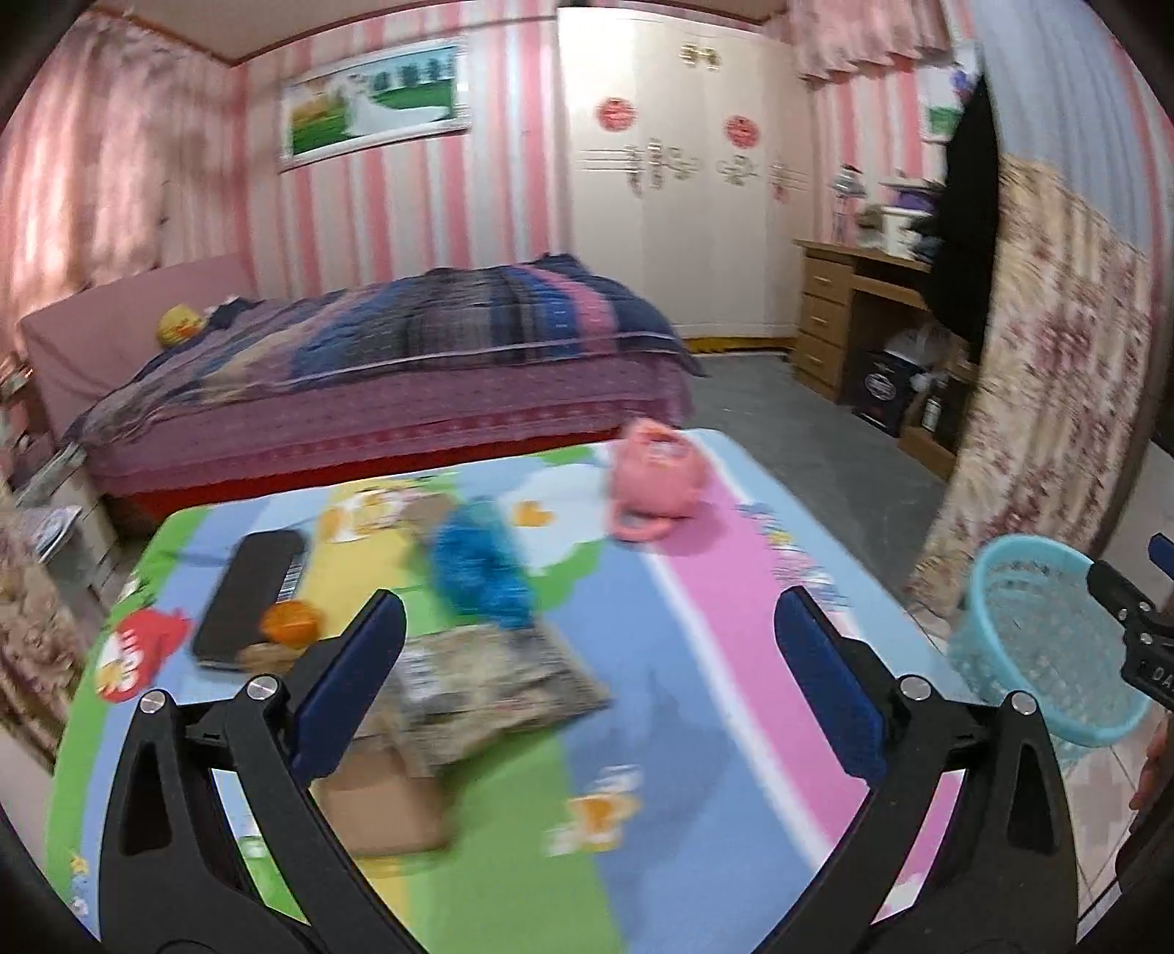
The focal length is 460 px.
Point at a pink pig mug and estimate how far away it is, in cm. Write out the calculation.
Location: (658, 468)
Endpoints: (627, 541), (676, 430)
Apparent span = sqrt((676 - 627)^2 + (541 - 430)^2) = 121 px
True span: about 9.8 cm
Depth = focal length * true span / apparent span = 460 * 9.8 / 121 = 37.3 cm
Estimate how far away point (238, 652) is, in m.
0.236
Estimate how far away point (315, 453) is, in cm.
103.7
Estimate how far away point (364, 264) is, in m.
2.506
